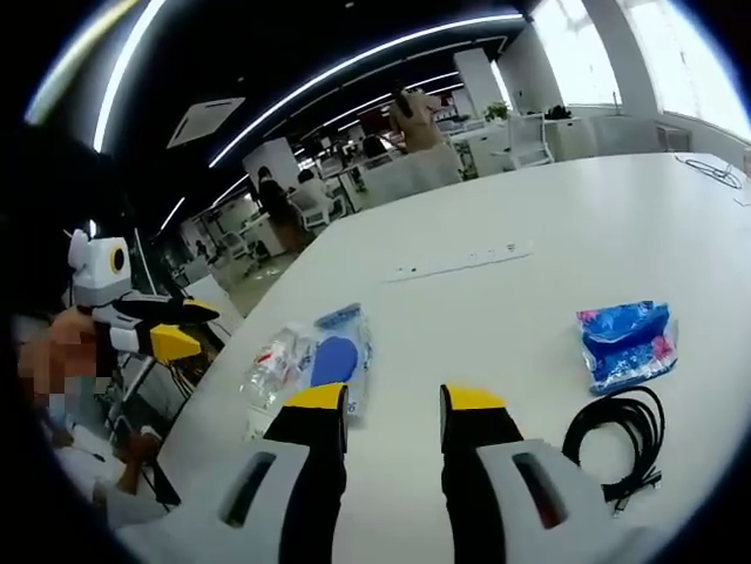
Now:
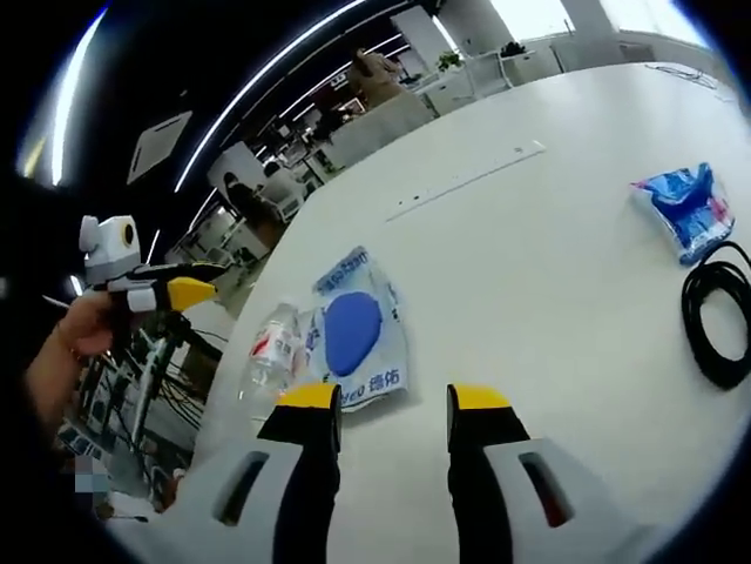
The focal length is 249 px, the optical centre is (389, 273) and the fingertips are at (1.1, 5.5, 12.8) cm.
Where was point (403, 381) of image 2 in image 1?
[357, 411]
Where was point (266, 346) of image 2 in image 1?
[269, 358]
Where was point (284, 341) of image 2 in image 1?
[283, 358]
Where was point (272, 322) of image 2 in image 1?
[277, 342]
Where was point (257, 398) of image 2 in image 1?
[253, 394]
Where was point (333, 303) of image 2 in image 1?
[326, 341]
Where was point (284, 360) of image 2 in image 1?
[279, 372]
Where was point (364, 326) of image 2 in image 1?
[343, 365]
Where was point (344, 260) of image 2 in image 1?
[342, 310]
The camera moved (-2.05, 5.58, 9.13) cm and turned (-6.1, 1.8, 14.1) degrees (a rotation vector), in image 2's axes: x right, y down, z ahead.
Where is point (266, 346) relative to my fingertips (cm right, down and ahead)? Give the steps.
Same point in image 1: (269, 358)
Lens distortion: too large to triangulate
Depth by eye ≈ 26.2 cm
Right of the camera ≈ -14.6 cm
Down from the camera ≈ 8.6 cm
Offset = (right, down, depth) - fingertips = (-14.6, 8.6, 26.2) - (1.1, 5.5, 12.8) = (-15.7, 3.1, 13.4) cm
Between the fingers? no
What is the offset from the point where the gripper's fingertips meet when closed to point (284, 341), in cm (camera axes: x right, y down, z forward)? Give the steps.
Same point in image 1: (283, 358)
Lens distortion: too large to triangulate
Depth by eye ≈ 28.2 cm
Right of the camera ≈ -13.1 cm
Down from the camera ≈ 8.4 cm
Offset = (right, down, depth) - fingertips = (-13.1, 8.4, 28.2) - (1.1, 5.5, 12.8) = (-14.2, 2.9, 15.4) cm
Between the fingers? no
